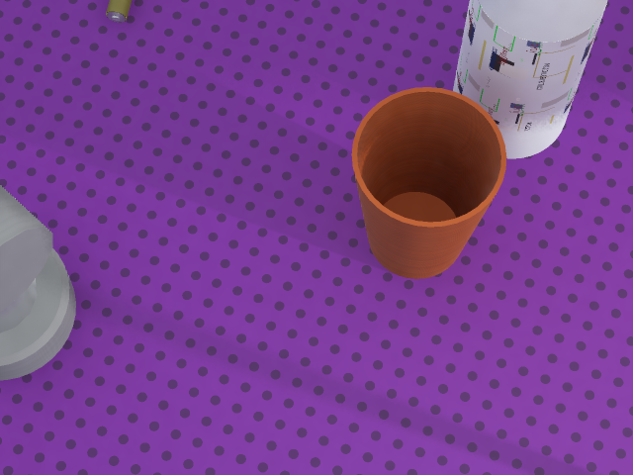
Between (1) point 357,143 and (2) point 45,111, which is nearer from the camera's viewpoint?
(1) point 357,143

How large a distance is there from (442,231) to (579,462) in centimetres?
17.2

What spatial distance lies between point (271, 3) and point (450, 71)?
130 mm

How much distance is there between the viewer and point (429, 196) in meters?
0.95

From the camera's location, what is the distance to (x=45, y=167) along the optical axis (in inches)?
37.71

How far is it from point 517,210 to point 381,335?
0.12 metres

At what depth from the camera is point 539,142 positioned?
0.95 m

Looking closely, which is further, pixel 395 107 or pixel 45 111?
pixel 45 111

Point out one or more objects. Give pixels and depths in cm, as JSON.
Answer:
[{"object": "cup", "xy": [425, 177], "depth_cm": 93.2}]

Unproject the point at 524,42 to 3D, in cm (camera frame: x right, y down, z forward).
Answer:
(11.6, -10.9, 82.6)

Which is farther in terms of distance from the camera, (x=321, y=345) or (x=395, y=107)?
(x=321, y=345)

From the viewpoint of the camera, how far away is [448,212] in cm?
94.3

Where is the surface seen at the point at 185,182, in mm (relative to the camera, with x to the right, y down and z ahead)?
(-84, -35, 954)

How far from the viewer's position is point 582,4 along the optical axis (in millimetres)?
792

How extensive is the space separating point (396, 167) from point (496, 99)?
0.07m

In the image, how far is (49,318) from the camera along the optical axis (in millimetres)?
882

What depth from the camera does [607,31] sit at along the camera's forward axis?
1.00m

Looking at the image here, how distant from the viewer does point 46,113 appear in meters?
0.97
